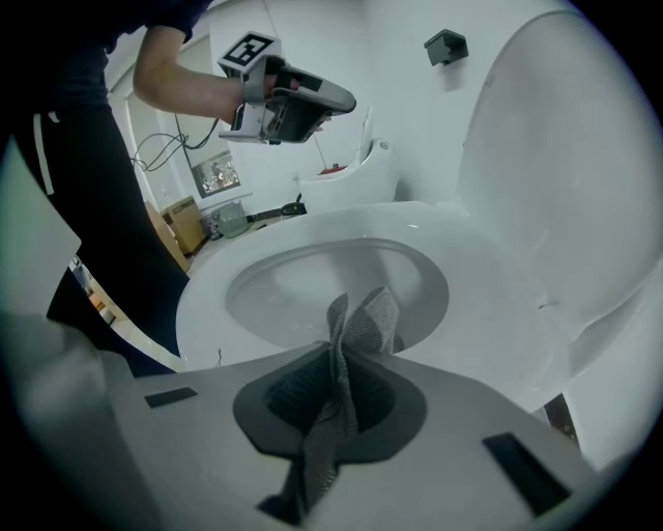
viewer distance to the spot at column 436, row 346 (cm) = 12.1
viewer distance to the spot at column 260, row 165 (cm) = 154.4
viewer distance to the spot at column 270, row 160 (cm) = 152.6
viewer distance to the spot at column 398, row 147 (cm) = 114.2
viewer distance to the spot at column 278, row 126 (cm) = 18.5
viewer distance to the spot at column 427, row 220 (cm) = 26.3
